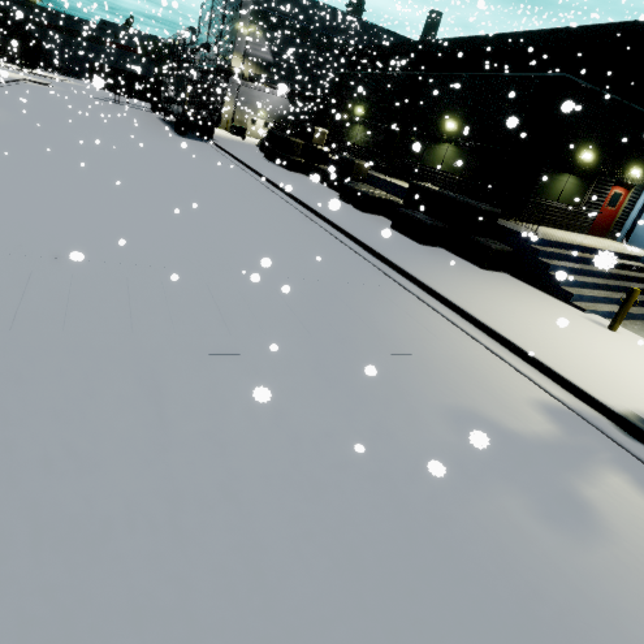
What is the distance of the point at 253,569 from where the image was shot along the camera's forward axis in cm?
331

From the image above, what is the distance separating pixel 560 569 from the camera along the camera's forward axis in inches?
168

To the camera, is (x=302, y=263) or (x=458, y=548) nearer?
(x=458, y=548)

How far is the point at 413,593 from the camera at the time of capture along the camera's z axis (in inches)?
140

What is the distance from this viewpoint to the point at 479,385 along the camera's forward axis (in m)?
7.09

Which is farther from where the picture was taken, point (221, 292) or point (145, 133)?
point (145, 133)

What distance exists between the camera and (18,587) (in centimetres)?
270

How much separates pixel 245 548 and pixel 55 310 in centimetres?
415

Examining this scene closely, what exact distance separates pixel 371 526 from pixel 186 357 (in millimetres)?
2968

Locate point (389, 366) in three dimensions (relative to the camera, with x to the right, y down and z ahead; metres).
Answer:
(1.04, 0.66, 6.81)

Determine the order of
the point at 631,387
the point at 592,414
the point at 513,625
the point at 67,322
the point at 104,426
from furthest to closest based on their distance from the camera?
the point at 631,387 → the point at 592,414 → the point at 67,322 → the point at 104,426 → the point at 513,625

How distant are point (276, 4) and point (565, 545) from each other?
166 ft

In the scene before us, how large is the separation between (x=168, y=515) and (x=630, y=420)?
22.4 feet

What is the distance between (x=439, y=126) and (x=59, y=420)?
65.2 feet

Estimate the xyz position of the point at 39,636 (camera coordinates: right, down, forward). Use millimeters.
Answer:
(-1705, 1874, 2537)

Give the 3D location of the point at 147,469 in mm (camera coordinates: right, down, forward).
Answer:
(-1592, 1311, 3773)

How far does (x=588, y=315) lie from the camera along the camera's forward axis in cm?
1212

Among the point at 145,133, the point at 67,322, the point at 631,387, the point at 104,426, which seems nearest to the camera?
the point at 104,426

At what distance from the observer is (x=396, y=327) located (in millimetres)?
8293

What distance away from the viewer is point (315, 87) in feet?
152

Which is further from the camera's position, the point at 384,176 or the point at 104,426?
the point at 384,176

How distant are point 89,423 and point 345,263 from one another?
8.23m

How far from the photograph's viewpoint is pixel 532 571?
4140 mm
